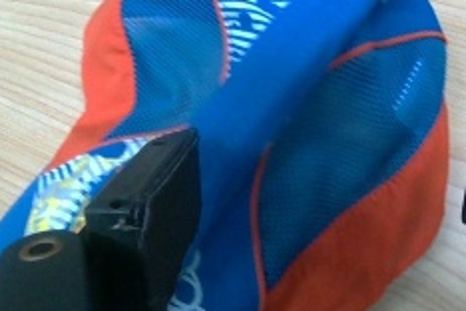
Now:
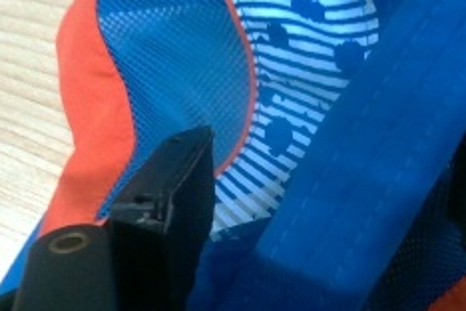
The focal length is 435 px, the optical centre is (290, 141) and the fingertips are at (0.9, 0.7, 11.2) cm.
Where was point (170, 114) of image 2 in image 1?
[165, 82]
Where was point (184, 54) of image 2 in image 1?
[180, 38]
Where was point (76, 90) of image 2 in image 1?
[94, 65]
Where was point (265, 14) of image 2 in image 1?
[238, 7]
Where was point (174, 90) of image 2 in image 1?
[170, 64]
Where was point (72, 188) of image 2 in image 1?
[78, 136]
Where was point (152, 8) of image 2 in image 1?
[161, 3]
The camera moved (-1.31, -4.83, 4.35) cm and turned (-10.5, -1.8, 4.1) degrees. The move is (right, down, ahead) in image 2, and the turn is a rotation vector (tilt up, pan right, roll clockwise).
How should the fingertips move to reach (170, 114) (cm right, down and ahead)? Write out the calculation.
In image 1: (165, 82)
Lens distortion: small
Corrected for the turn = (165, 82) rotated by (10.5, 1.8, -4.1) degrees = (168, 8)
Parallax in y = 8 - 114 = -106 px
Pixels from centre = 8 - 141 = -133 px
Depth = (focal length × move down - pixels from centre × move ahead) / parallax = (435 × (-4.83) - (-133) × 4.35) / (-106) = (-2101.05 - (-578.55)) / (-106) = -1522.5 / (-106) = 14.4 cm
Right of the camera = (x - centre x) × depth / focal length = (170 - 290) × 14.4 / 435 = -4.0 cm
Down from the camera = (y - centre y) × depth / focal length = (114 - 141) × 14.4 / 435 = -0.9 cm
From the fingertips = (right, down, depth) - fingertips = (-4.0, -0.9, 14.4) - (0.9, 0.7, 11.2) = (-4.9, -1.6, 3.2) cm
Between the fingers? no
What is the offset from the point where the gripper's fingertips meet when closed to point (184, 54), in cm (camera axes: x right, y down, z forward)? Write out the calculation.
In image 1: (180, 38)
Lens distortion: small
Corrected for the turn = (180, 38) rotated by (10.5, 1.8, -4.1) degrees = (178, -41)
Parallax in y = -41 - 54 = -95 px
Pixels from centre = -41 - 141 = -182 px
Depth = (focal length × move down - pixels from centre × move ahead) / parallax = (435 × (-4.83) - (-182) × 4.35) / (-95) = (-2101.05 - (-791.7)) / (-95) = -1309.35 / (-95) = 13.8 cm
Right of the camera = (x - centre x) × depth / focal length = (184 - 290) × 13.8 / 435 = -3.4 cm
Down from the camera = (y - centre y) × depth / focal length = (54 - 141) × 13.8 / 435 = -2.8 cm
From the fingertips = (right, down, depth) - fingertips = (-3.4, -2.8, 13.8) - (0.9, 0.7, 11.2) = (-4.3, -3.5, 2.6) cm
Between the fingers? no
